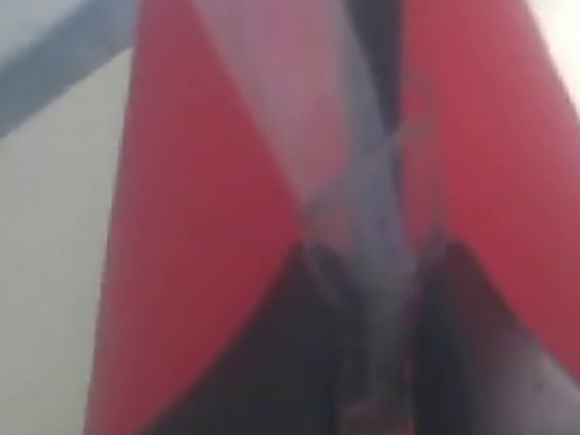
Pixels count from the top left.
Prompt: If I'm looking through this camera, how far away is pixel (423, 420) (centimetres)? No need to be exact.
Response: About 8 cm.

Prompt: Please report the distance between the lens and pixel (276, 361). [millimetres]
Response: About 90 mm.

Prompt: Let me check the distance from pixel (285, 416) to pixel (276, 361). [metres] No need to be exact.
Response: About 0.01 m.

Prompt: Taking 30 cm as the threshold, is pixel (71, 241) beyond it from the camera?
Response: Yes.

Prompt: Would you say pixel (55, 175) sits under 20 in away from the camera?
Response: No.

